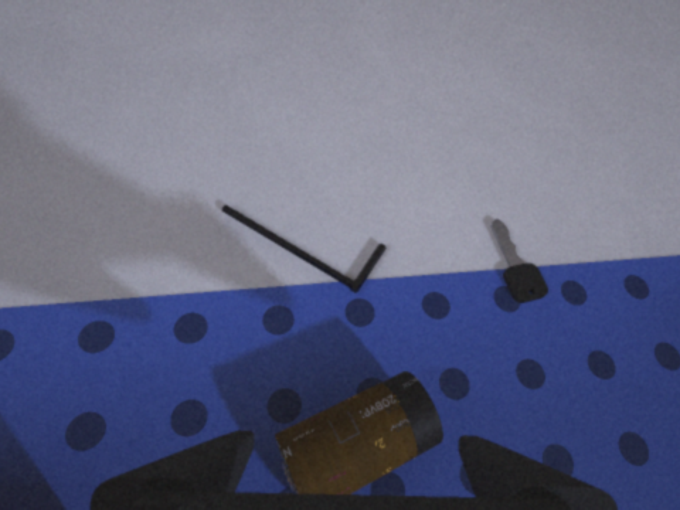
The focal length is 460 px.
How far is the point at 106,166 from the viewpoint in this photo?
259mm

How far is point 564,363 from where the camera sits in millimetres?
231

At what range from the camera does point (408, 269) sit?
0.814ft

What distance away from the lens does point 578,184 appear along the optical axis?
290mm

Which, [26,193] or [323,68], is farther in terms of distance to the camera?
[323,68]

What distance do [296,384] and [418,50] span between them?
253 millimetres

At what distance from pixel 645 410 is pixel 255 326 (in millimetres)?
198

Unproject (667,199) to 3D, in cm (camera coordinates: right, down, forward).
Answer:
(21.6, -3.7, 29.3)

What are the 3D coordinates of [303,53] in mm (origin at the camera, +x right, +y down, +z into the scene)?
(-25, -139, 319)

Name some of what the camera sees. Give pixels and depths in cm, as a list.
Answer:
- hex key (308, 257): 24.0 cm
- battery (360, 438): 17.4 cm

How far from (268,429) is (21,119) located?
0.221 m

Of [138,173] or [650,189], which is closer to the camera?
[138,173]

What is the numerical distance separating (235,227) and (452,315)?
0.406ft

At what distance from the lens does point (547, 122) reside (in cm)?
31.4

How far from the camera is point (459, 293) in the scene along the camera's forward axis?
0.800ft

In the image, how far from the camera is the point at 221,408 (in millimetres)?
205

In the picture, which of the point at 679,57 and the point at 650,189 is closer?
the point at 650,189

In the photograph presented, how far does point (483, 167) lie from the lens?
0.288 m
